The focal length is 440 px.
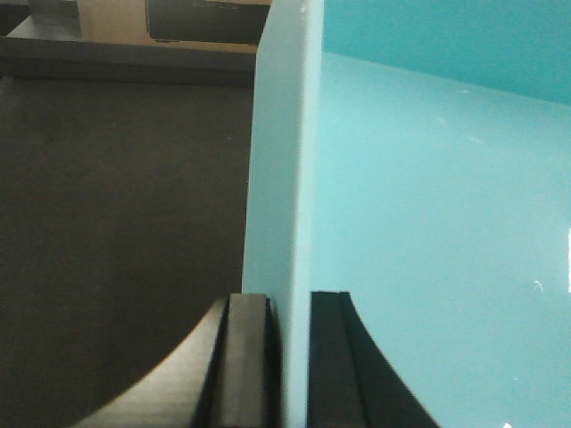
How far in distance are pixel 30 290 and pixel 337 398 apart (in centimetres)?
56.1

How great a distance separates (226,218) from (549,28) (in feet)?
1.70

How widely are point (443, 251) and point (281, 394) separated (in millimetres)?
160

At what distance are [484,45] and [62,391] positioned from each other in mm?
483

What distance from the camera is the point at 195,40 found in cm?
87.3

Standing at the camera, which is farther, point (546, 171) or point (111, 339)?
point (111, 339)

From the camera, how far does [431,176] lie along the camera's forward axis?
0.757 ft

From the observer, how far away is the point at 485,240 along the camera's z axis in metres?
0.23

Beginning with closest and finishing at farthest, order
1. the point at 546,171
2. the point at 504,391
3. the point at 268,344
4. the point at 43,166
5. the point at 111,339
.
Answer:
1. the point at 268,344
2. the point at 504,391
3. the point at 546,171
4. the point at 111,339
5. the point at 43,166

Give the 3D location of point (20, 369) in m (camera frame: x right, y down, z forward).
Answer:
(-0.264, 0.183, 0.466)

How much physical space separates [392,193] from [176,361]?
16.1 centimetres

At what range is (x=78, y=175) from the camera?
27.79 inches

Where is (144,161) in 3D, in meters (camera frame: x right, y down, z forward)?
(-0.220, -0.055, 0.752)

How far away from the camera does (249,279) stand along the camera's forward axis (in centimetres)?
17.6

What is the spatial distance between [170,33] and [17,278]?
0.53 m

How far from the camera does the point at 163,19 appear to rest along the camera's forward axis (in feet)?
2.76

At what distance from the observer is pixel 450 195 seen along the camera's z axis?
23.1cm

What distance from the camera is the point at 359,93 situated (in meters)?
0.24

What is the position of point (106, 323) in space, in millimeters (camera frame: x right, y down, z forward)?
(-195, 150, 520)

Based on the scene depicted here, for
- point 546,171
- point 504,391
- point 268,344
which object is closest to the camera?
point 268,344

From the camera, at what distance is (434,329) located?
0.21 metres

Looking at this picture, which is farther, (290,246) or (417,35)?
(417,35)

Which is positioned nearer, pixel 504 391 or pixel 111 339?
pixel 504 391
